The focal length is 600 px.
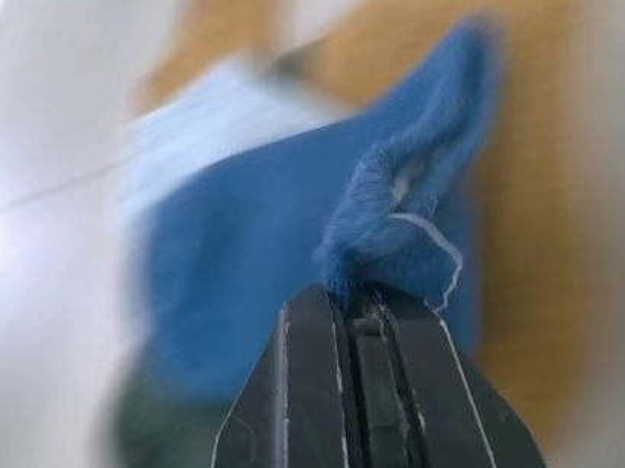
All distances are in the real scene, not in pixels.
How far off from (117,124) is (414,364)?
0.32m

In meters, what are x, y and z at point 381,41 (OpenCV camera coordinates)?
(0.024, -0.069, 0.216)

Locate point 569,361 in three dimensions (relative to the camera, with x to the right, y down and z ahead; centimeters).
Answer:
(5.7, 2.9, 13.5)

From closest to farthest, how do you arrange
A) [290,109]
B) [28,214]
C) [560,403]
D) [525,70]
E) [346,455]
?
[346,455] → [560,403] → [525,70] → [290,109] → [28,214]

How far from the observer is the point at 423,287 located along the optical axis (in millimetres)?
102

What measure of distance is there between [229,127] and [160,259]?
0.230 ft

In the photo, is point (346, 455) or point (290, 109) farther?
point (290, 109)

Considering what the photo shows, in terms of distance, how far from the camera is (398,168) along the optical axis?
11.8 cm

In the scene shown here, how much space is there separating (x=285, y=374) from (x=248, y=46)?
23.8cm

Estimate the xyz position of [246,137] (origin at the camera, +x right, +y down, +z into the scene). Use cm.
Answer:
(-2.6, -3.8, 23.5)

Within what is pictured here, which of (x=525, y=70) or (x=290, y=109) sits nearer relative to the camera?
(x=525, y=70)

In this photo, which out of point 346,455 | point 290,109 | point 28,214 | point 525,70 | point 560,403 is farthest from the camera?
point 28,214

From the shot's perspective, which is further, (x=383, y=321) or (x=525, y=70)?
(x=525, y=70)

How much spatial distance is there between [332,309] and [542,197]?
92 mm

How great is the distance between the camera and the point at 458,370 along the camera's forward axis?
0.07 metres

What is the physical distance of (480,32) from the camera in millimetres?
171

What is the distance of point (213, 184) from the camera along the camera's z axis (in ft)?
0.65

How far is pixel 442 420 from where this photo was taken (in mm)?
62

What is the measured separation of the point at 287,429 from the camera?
60mm

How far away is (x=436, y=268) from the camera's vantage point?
0.342 feet

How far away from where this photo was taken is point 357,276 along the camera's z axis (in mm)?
88
